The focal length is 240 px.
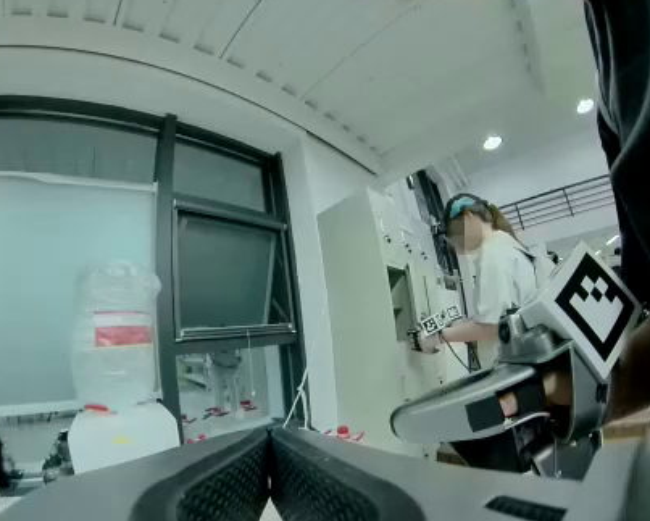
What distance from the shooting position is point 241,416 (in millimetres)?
1637

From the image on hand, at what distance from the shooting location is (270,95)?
2018 millimetres

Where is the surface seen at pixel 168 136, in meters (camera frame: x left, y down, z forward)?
(1.090, -0.986, 1.528)

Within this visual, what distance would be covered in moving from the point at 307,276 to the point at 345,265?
362 millimetres

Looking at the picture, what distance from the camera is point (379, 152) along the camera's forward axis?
3298 millimetres

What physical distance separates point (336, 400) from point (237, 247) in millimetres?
1344

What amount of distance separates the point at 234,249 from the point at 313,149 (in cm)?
127.8

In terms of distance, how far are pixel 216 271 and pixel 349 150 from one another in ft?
6.832

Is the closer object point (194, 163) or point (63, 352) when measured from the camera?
point (63, 352)

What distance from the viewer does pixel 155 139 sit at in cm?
160.5

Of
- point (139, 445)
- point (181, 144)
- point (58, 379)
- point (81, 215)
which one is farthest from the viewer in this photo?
point (181, 144)

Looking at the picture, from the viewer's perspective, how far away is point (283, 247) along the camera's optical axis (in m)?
2.033

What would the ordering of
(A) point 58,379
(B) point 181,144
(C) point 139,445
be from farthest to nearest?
(B) point 181,144, (A) point 58,379, (C) point 139,445

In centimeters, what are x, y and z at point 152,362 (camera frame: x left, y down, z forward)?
(58.5, 33.4, 64.1)

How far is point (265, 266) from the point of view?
6.329ft

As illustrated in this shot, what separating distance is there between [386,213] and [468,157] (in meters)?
5.095

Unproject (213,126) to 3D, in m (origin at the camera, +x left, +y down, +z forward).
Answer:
(0.897, -1.210, 1.910)

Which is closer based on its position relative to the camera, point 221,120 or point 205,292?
point 205,292

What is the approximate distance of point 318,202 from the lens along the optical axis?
2072mm

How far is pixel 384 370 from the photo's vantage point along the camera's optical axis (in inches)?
53.23

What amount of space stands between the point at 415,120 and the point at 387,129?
340mm

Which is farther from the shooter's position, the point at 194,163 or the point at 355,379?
the point at 194,163

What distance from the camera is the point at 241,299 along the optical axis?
1.678 meters
